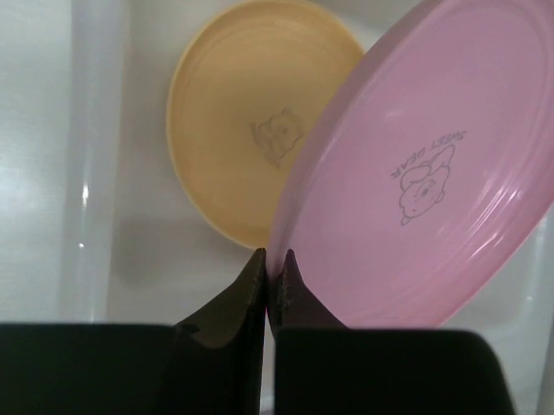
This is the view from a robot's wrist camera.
How far does the camera sit from the spot at (x=118, y=157) in cm?
approximately 27.1 centimeters
nearer the camera? the spot at (x=510, y=82) or the spot at (x=221, y=295)
the spot at (x=221, y=295)
Tell me which of the spot at (x=102, y=129) and the spot at (x=510, y=72) is more distant from the lens.
the spot at (x=102, y=129)
How far does the camera sit from the spot at (x=486, y=160) in cm?
approximately 19.6 centimeters
Checking: how far is the spot at (x=421, y=277) from my camera right now in cm?
approximately 22.6 centimeters
